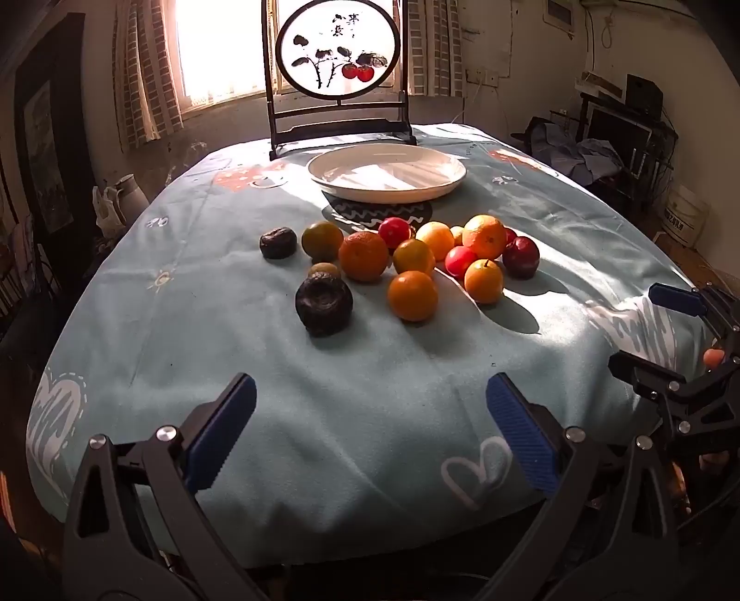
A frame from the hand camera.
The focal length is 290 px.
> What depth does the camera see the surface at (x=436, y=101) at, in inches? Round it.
44
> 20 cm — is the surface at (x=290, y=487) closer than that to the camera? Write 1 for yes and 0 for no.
1
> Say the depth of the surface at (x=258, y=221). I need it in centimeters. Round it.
35
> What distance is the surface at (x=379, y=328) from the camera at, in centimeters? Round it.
22
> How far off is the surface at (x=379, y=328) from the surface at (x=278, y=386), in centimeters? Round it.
9
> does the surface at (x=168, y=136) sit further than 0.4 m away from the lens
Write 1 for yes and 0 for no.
1
